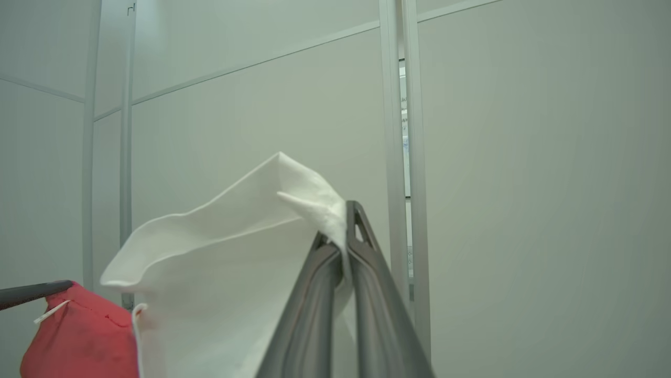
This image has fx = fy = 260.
Work out how far pixel (382, 214) is from the camera's viewpoint.
1: 34.1 inches
2: 18.1 inches
3: 64.2 inches
2
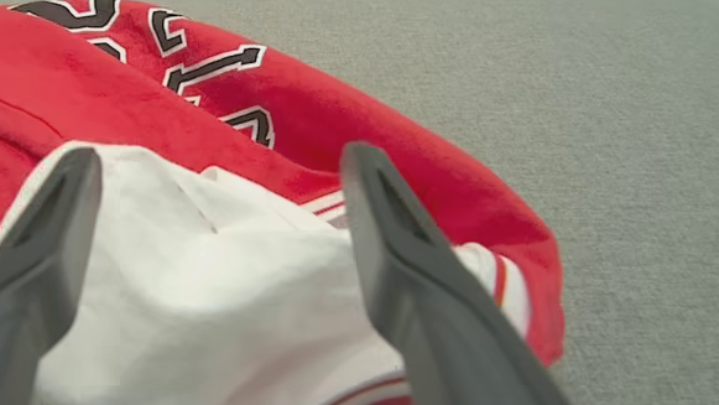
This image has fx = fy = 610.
Work out how far the sleeve @ (210, 290) is from the camera's viewpoint.
1: 1.8 inches
2: 5.4 inches
3: 3.1 inches
2
